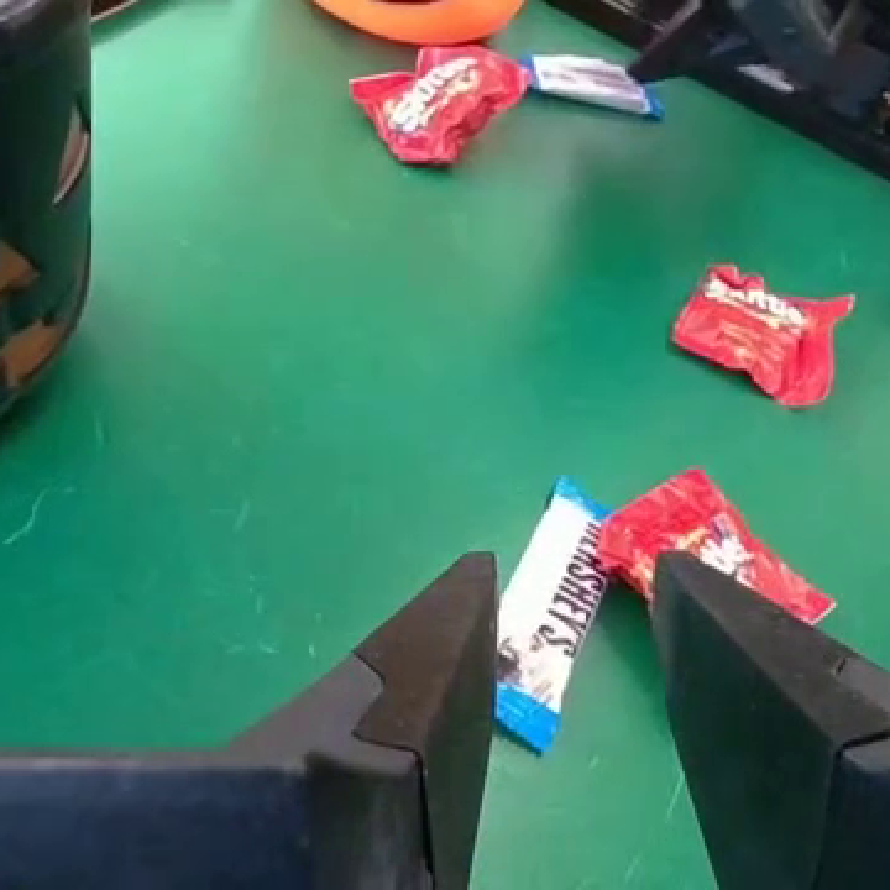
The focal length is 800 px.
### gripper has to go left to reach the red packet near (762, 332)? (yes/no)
no

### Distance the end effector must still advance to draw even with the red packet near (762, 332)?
10.6 inches

